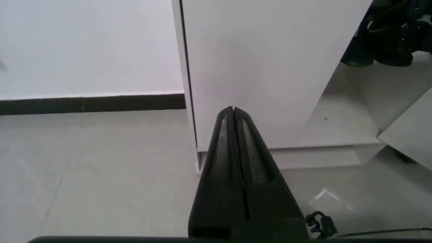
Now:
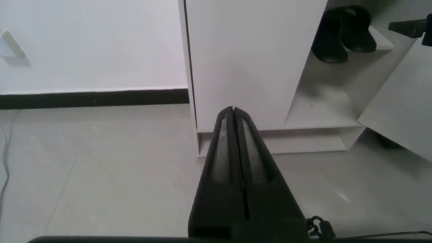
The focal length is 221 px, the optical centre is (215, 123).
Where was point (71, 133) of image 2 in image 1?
[56, 144]
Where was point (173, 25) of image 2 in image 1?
[169, 25]
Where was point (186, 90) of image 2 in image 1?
[183, 94]
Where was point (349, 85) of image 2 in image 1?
[370, 96]
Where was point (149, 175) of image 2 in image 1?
[143, 194]
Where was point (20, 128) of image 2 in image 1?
out of view
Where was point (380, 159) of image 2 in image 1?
[398, 177]
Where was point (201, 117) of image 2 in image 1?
[201, 138]
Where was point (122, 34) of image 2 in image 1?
[109, 34]
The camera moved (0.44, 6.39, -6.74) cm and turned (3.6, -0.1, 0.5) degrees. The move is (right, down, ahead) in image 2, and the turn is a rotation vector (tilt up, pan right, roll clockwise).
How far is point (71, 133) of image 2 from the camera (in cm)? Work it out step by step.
In image 1: (56, 144)
Lens distortion: small
Corrected for the turn = (56, 144) rotated by (-3.6, 0.1, -0.5) degrees = (56, 159)
Disparity in y = 159 − 133 = 26 px
Pixels from centre = 159 − 123 = 36 px
Depth = (focal length × move down − pixels from centre × move ahead) ÷ disparity = (221 × 6.39 − 36 × (-6.74)) ÷ 26 = (1412.19 − (-242.64)) ÷ 26 = 1654.83 ÷ 26 = 63.6 cm
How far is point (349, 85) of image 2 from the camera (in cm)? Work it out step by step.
In image 1: (370, 96)
Lens distortion: small
Corrected for the turn = (370, 96) rotated by (-3.6, 0.1, -0.5) degrees = (369, 109)
Disparity in y = 109 − 85 = 24 px
Pixels from centre = 109 − 123 = -14 px
Depth = (focal length × move down − pixels from centre × move ahead) ÷ disparity = (221 × 6.39 − (-14) × (-6.74)) ÷ 24 = (1412.19 − 94.36) ÷ 24 = 1317.83 ÷ 24 = 54.9 cm
